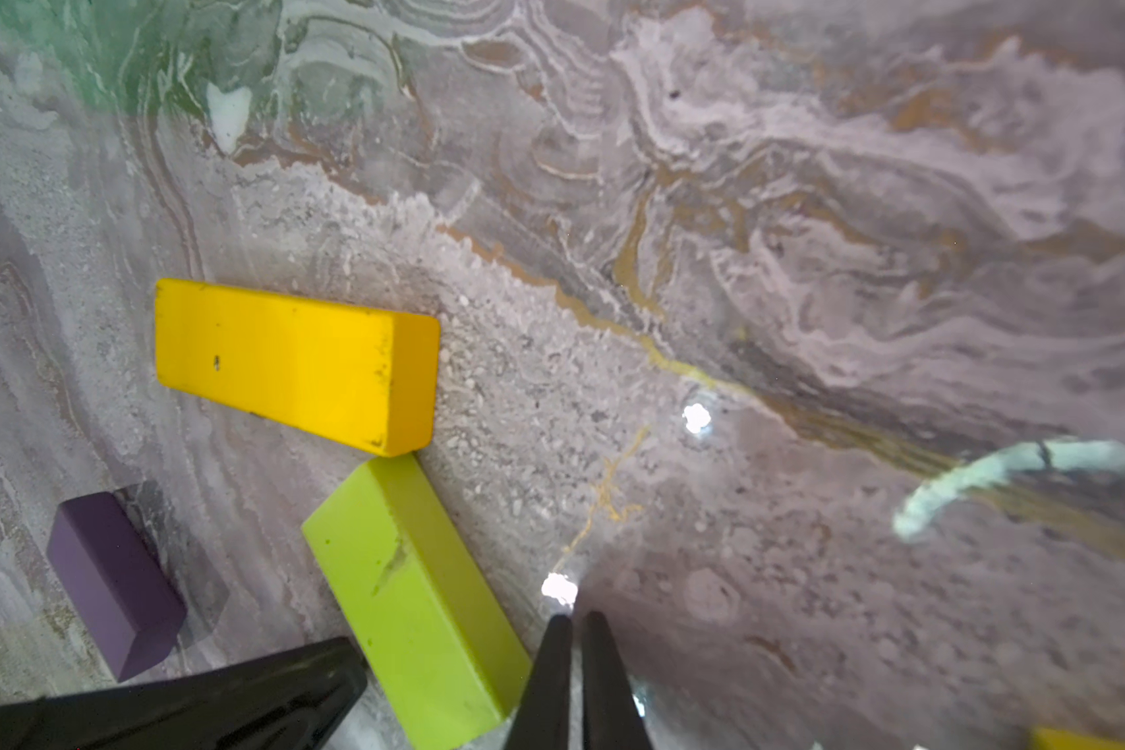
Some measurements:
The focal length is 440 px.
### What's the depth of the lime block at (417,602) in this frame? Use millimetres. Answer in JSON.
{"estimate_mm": 98}

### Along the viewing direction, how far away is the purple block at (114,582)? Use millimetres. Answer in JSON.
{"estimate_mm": 158}

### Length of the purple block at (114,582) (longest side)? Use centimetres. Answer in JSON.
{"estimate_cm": 6.7}

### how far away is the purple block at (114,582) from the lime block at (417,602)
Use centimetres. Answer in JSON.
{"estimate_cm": 14.4}

